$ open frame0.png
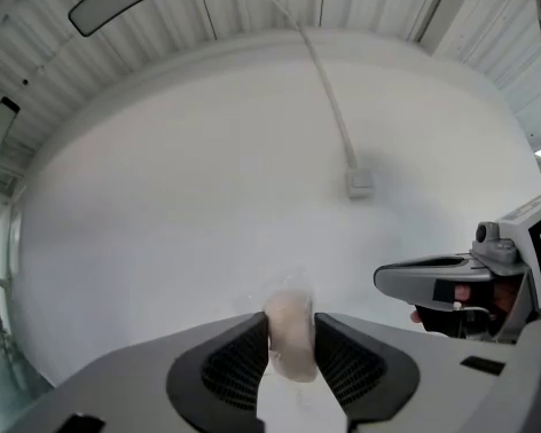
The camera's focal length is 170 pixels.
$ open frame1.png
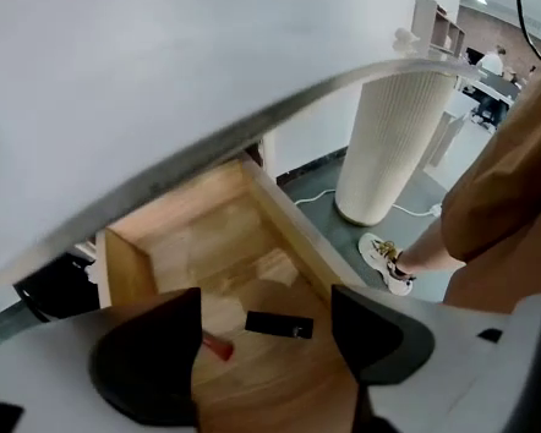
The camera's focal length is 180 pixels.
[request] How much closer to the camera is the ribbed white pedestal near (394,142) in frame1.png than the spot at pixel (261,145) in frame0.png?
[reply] 0.191 m
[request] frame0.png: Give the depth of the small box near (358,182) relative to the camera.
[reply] 0.482 m
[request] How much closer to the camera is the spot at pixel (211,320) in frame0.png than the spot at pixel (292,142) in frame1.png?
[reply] 0.287 m
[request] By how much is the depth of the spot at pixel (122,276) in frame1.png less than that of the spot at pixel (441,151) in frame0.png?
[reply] 0.331 m
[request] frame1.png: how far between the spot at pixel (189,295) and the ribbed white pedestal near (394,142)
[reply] 0.553 m
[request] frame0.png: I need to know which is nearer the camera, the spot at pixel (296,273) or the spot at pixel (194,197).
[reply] the spot at pixel (296,273)
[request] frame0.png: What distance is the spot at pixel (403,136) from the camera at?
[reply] 0.548 m
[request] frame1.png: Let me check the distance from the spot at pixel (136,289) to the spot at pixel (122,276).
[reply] 0.025 m
